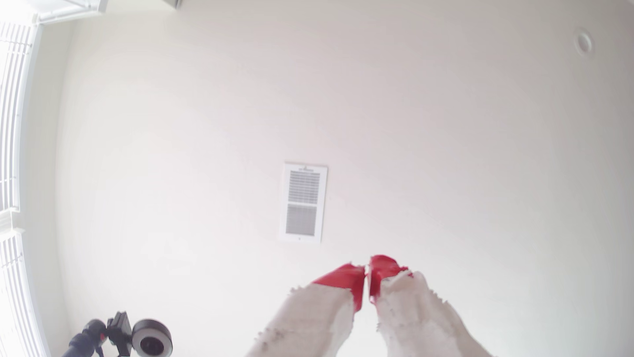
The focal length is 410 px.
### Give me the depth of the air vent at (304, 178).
Approximately 103.7 centimeters.

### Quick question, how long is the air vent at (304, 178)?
Approximately 20.2 centimeters.

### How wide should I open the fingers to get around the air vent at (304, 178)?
Approximately 10.7 centimeters.

